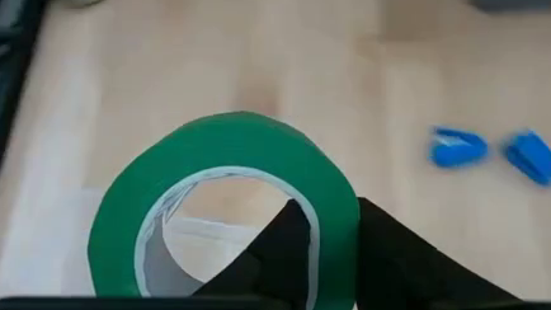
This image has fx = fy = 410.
What's the z-distance of the point at (x=51, y=196) from the camera (inches)? Roughly is fine. Answer: 15 in.
how about the point at (x=104, y=55), is it farther than 8 in from the camera
Reply YES or NO. Answer: YES.
distance from the point at (x=309, y=107) to the point at (x=104, y=55) (inches)? Roughly is fine. Answer: 9 in.
How far into the scene is the point at (x=479, y=73), counting from the camera (inches)? Roughly is fine. Answer: 13 in.
